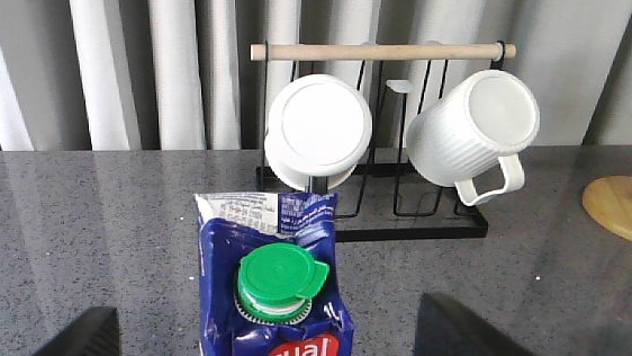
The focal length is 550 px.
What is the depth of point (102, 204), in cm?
57.8
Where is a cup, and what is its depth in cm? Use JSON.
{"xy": [485, 121], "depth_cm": 46.5}
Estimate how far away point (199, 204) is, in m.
0.239
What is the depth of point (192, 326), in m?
0.443
